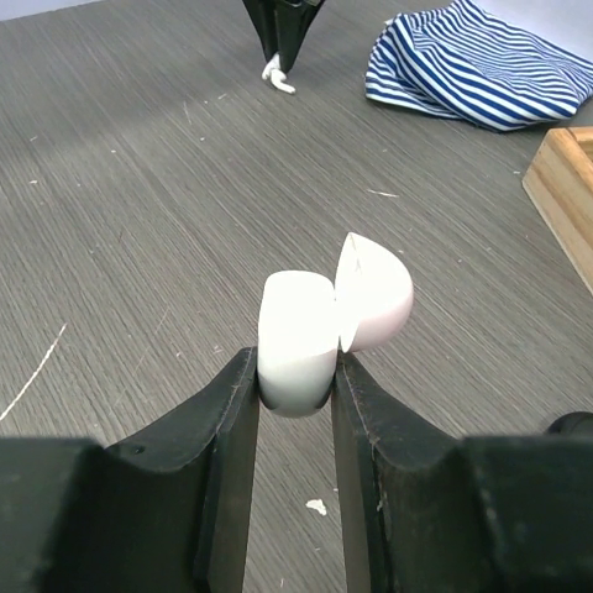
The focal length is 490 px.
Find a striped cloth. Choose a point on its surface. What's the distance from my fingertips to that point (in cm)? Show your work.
Where the fingertips would meet: at (295, 360), depth ≈ 14.9 cm
Striped cloth: at (452, 62), depth ≈ 44.1 cm
Ahead = object depth − fingertip depth = 44.1 − 14.9 = 29.2 cm
Right of the fingertips ≈ 14.0 cm
Down from the fingertips ≈ -23.7 cm
Total distance = √(ahead² + right² + down²) = √(29.2² + 14.0² + (-23.7)²) = 40.1 cm
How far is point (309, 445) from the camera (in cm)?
25.8
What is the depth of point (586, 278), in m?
0.335
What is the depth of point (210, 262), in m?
0.329
